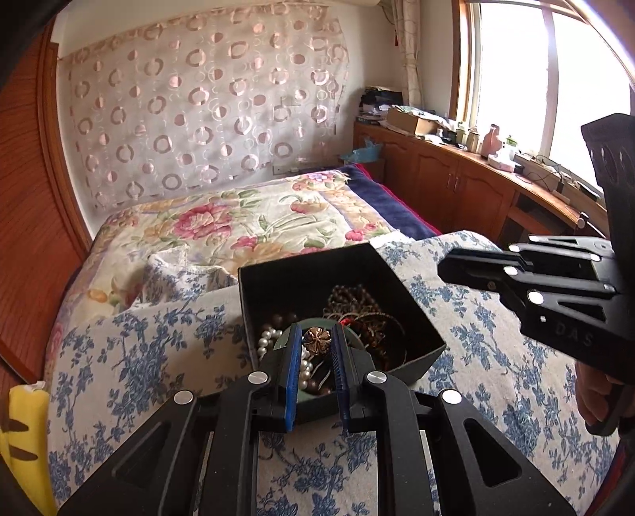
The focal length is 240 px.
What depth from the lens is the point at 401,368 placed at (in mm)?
136

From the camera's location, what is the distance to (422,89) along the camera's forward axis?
1471 millimetres

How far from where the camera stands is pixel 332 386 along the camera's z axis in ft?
0.575

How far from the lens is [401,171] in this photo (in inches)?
62.81

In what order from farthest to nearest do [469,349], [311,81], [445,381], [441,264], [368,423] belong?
[311,81], [469,349], [445,381], [441,264], [368,423]

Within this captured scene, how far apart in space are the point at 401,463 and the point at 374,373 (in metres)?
0.038

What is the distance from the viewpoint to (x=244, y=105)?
1466 millimetres

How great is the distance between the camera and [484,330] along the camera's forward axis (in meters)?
0.216

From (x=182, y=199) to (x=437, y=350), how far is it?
1319 mm

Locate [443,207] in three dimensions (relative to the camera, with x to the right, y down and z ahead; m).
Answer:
(0.792, -0.391, 1.346)

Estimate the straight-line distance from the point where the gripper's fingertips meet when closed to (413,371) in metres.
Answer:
0.080

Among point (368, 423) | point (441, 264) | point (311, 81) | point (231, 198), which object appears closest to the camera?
point (368, 423)

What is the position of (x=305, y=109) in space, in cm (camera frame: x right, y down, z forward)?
(-9.1, -128.5, 164.5)

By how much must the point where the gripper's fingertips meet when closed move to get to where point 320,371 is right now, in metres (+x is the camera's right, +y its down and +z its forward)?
(0.002, 0.044, 0.047)

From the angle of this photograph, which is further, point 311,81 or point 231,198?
point 311,81

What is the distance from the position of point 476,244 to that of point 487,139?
128.9 centimetres

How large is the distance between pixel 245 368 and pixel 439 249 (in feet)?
0.975

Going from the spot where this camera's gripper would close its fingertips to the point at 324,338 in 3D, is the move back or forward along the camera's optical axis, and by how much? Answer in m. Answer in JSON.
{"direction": "forward", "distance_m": 0.056}

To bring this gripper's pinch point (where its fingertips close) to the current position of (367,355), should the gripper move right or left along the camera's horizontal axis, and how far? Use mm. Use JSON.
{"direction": "right", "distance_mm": 21}

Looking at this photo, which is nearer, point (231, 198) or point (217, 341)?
point (217, 341)

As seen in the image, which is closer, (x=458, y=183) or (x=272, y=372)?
(x=272, y=372)

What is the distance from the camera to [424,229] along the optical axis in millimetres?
896

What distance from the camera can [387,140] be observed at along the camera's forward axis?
160.0 centimetres

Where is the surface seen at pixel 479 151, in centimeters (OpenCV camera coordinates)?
(105.7, -77.1, 119.1)

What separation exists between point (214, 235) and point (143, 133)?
1.295m

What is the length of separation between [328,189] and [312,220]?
13.04 inches

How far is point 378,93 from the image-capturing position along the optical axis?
156.2 cm
